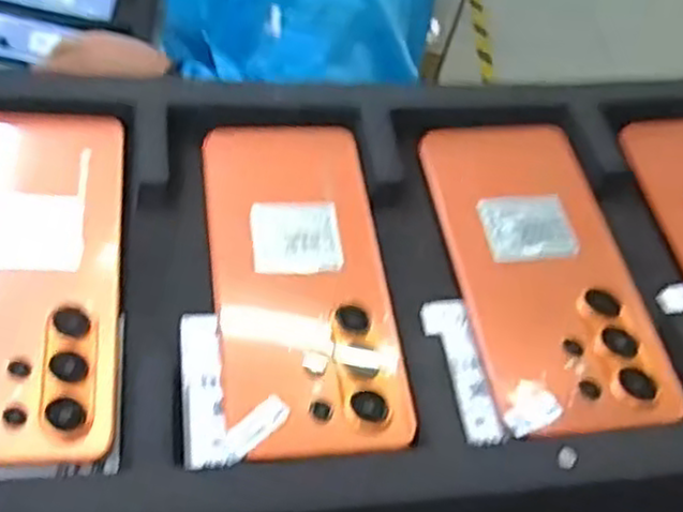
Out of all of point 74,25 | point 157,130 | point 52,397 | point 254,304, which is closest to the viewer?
point 52,397

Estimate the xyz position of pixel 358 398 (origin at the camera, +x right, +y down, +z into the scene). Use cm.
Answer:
(0.6, 5.9, 31.9)

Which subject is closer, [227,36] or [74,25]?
[227,36]

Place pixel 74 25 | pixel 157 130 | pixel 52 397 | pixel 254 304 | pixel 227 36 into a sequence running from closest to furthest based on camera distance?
pixel 52 397, pixel 254 304, pixel 157 130, pixel 227 36, pixel 74 25

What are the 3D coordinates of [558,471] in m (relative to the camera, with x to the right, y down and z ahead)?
(0.080, 0.081, 0.300)

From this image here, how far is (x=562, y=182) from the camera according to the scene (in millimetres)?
404

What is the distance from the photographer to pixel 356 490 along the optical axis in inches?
11.38

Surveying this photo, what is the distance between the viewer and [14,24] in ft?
2.880

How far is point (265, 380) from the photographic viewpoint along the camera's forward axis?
31.5cm

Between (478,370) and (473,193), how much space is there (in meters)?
0.094

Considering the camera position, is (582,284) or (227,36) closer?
(582,284)

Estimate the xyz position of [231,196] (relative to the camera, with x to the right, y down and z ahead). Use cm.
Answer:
(-5.4, -2.9, 36.7)

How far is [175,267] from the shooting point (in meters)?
0.345

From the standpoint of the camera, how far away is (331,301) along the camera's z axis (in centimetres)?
34.3

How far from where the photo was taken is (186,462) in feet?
0.992

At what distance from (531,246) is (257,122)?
0.147 m

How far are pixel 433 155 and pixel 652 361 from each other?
0.143 meters

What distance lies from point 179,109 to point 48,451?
0.577ft

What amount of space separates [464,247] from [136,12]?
760 millimetres

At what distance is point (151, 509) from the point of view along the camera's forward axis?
270 millimetres

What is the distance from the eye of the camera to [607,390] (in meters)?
0.332

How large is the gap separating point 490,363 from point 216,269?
4.98 inches
